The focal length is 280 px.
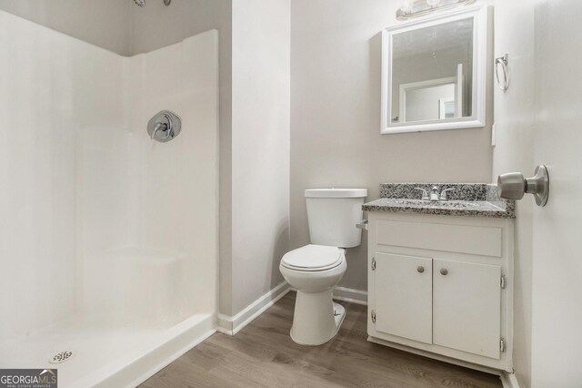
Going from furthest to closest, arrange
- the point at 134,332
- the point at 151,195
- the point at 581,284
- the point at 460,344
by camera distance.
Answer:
1. the point at 151,195
2. the point at 134,332
3. the point at 460,344
4. the point at 581,284

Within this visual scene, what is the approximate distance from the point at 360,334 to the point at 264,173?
1200mm

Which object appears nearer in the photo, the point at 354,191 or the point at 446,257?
the point at 446,257

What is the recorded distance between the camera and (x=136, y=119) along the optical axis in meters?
2.04

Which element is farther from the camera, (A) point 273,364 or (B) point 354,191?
(B) point 354,191

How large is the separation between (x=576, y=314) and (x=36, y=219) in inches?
88.1

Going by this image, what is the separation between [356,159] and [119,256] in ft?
5.98

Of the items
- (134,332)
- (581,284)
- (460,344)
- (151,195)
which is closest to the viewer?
(581,284)

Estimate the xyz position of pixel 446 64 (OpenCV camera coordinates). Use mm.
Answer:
(1001, -837, 1777)

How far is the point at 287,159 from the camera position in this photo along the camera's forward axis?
2.26 metres

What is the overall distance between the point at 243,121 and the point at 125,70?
1.10 metres

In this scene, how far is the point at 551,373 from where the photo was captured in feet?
1.54

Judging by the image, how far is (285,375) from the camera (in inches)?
51.1

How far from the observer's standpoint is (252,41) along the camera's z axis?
1821 millimetres

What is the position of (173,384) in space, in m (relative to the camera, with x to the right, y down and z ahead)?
(-0.52, 0.85, 1.23)

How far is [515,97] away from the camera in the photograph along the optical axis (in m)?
1.18

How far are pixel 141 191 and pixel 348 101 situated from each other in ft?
5.46

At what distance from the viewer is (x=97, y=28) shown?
2.03m

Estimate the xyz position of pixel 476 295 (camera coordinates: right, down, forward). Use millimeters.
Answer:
(843, 462, 1254)

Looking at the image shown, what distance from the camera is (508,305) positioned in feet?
3.95

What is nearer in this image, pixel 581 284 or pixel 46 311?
pixel 581 284

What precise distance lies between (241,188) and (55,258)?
3.99ft

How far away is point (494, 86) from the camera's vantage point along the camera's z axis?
1627 mm
